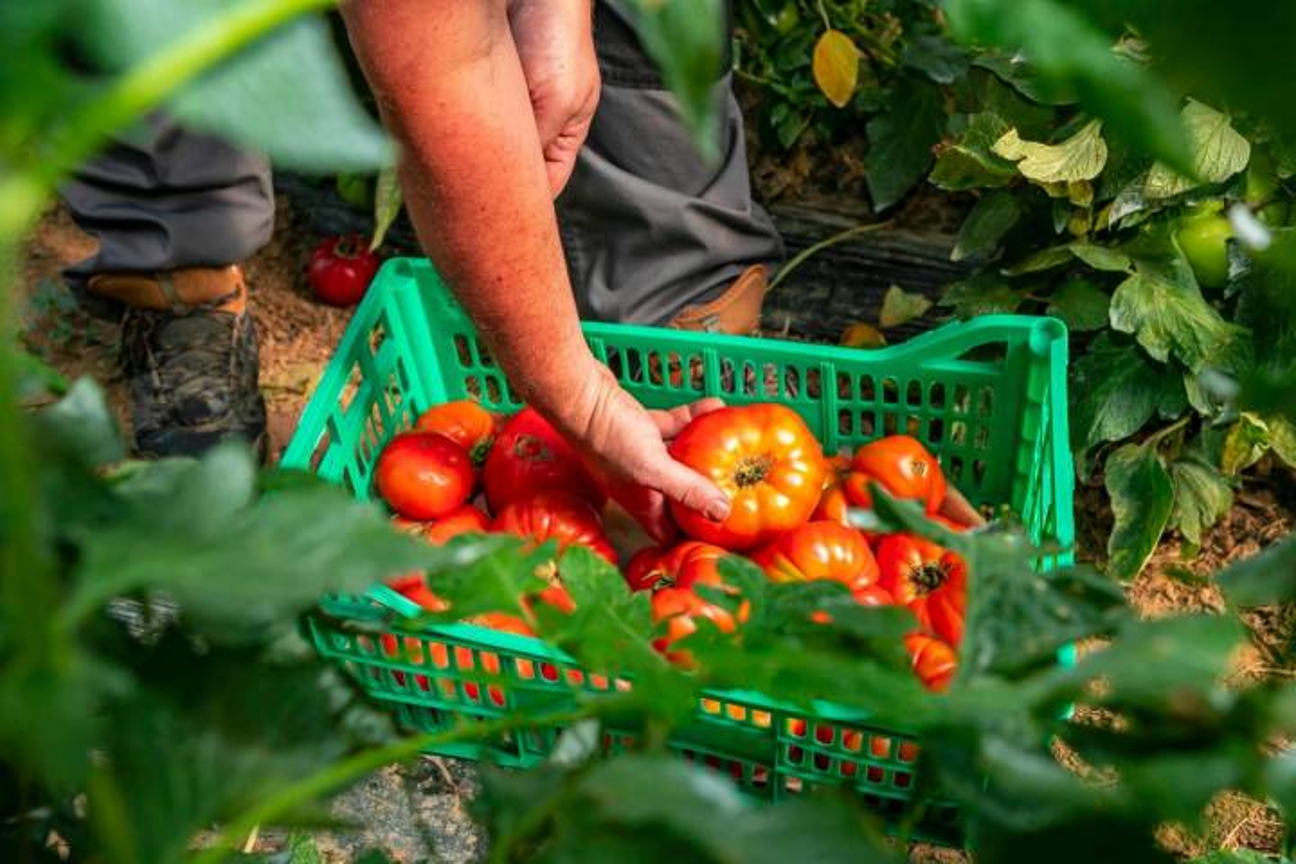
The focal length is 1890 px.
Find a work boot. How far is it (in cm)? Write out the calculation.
Position in the image: (188, 359)
Edges: (162, 274), (213, 445)
Size in the image = sqrt((213 - 162)^2 + (445 - 274)^2) = 178 px
Physical size: about 14.3 cm
Distance from the camera = focal length * physical size / size in the image = 1890 * 14.3 / 178 = 151.8 cm
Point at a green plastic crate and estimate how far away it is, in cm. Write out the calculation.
Position in the image: (834, 395)
Edges: (288, 465), (1071, 476)
Size in the image = sqrt((1071 - 288)^2 + (476 - 465)^2) = 783 px
Physical size: about 54.8 cm
Distance from the camera = focal length * physical size / size in the image = 1890 * 54.8 / 783 = 132.3 cm
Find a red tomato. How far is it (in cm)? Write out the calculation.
Position in the image: (751, 472)
Edges: (724, 546), (776, 405)
Size in the image = sqrt((776 - 724)^2 + (546 - 405)^2) = 150 px
Physical size: about 10.2 cm
Distance from the camera = focal length * physical size / size in the image = 1890 * 10.2 / 150 = 128.5 cm
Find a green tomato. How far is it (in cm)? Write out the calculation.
Position in the image: (1206, 247)
Edges: (1199, 213), (1214, 287)
Size in the image = sqrt((1214 - 1199)^2 + (287 - 213)^2) = 76 px
Physical size: about 5.2 cm
Distance from the camera = focal length * physical size / size in the image = 1890 * 5.2 / 76 = 129.3 cm
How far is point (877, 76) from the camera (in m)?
1.598
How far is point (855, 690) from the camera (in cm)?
69.3
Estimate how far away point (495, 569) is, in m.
0.763
